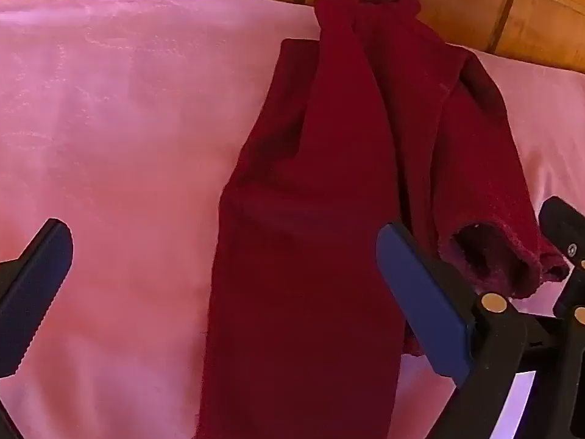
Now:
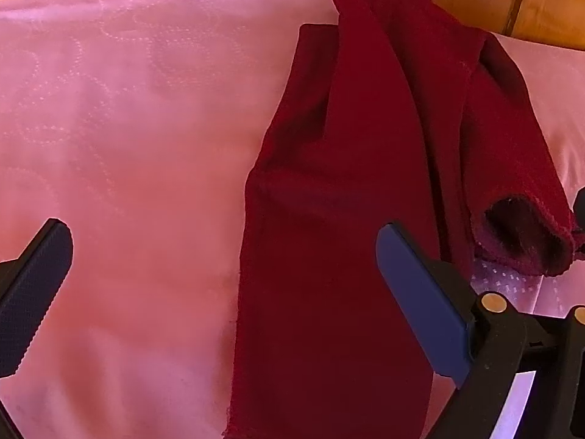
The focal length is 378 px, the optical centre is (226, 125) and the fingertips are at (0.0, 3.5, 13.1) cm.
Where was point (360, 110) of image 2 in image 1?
[335, 128]
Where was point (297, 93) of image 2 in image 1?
[275, 108]
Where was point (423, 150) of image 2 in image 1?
[394, 171]
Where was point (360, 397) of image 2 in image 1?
[325, 409]
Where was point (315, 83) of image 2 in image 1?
[293, 99]
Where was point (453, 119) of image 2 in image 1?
[427, 138]
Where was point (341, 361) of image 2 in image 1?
[307, 374]
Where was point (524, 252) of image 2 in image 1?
[492, 274]
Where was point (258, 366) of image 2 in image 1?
[227, 375]
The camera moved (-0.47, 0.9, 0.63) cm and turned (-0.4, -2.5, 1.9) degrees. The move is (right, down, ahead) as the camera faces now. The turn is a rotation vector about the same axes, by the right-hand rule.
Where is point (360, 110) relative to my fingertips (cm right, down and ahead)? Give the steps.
Same point in image 1: (335, 128)
Lens distortion: too large to triangulate
Depth ≈ 28.2 cm
Right of the camera ≈ 10.4 cm
Down from the camera ≈ -1.2 cm
From the fingertips = (right, down, depth) - fingertips = (10.4, -1.2, 28.2) - (0.0, 3.5, 13.1) = (10.4, -4.7, 15.1) cm
If I closed now, would that point be between the fingertips? no
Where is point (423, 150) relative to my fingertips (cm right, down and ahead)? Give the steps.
Same point in image 1: (394, 171)
Lens distortion: noticeable, but triangulation still works here
Without the rotation = (394, 171) rotated by (0.4, 2.5, -1.9) degrees = (415, 163)
Disparity in y = 163 - 150 = 13 px
Pixels from centre = 163 - 125 = 38 px
Depth = (focal length × move down - pixels from centre × move ahead) / disparity = (378 × 0.9 - 38 × 0.63) / 13 = (340.2 - 23.94) / 13 = 316.26 / 13 = 24.3 cm
Right of the camera ≈ 14.0 cm
Down from the camera ≈ 1.8 cm
From the fingertips = (right, down, depth) - fingertips = (14.0, 1.8, 24.3) - (0.0, 3.5, 13.1) = (14.0, -1.7, 11.2) cm
If I closed now, would that point be between the fingertips? no
